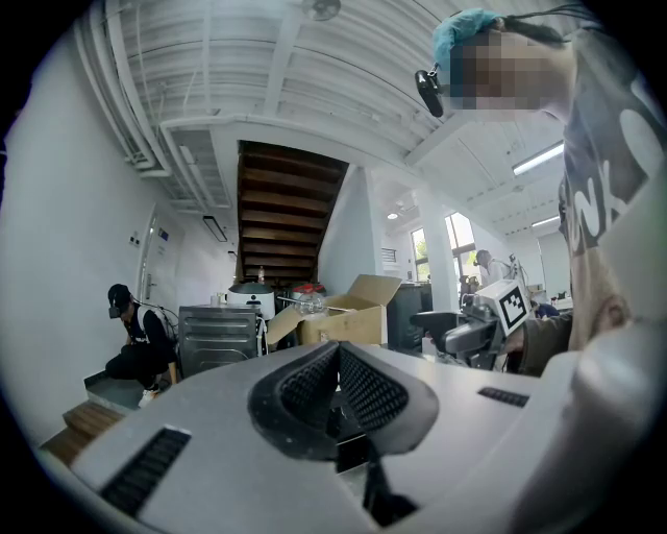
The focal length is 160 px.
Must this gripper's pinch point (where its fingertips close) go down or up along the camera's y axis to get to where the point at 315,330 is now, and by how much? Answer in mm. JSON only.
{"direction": "down", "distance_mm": 327}

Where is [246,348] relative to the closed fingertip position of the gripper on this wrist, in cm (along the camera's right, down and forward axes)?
(-55.8, 46.2, 73.2)

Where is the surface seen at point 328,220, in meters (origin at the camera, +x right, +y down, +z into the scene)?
(-0.083, -0.680, 2.258)

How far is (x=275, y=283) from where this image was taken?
9.119 ft

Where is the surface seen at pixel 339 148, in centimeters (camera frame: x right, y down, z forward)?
(4.9, -121.1, 138.8)

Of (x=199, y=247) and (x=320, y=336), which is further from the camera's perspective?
(x=199, y=247)

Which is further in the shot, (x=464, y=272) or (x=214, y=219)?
(x=464, y=272)

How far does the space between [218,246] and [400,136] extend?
5.187 meters

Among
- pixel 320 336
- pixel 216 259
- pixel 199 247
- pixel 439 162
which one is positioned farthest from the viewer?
pixel 216 259

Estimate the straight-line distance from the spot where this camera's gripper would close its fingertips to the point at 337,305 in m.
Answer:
1.417

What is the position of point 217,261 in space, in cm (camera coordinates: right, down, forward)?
(-355.2, -16.4, 412.3)

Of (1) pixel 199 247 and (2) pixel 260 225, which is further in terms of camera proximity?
(1) pixel 199 247

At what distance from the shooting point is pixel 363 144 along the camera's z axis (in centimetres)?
140.6

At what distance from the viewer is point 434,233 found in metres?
1.709

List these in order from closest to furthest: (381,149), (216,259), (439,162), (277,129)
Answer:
(277,129)
(381,149)
(439,162)
(216,259)

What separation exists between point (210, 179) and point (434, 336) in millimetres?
3045

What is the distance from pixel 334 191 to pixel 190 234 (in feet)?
9.935

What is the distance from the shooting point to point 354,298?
141.2 cm

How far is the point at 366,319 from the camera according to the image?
102.4cm

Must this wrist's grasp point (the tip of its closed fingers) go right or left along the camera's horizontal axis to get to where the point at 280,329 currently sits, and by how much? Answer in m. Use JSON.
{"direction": "left", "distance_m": 0.345}

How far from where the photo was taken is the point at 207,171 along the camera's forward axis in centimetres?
169.6

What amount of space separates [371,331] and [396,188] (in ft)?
7.272

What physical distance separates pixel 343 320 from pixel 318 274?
2.067 meters

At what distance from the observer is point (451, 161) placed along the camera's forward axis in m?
1.650

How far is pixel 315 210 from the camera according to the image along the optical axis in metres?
2.107

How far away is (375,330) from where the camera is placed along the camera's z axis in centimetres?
104.8

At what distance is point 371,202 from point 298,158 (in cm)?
100.4
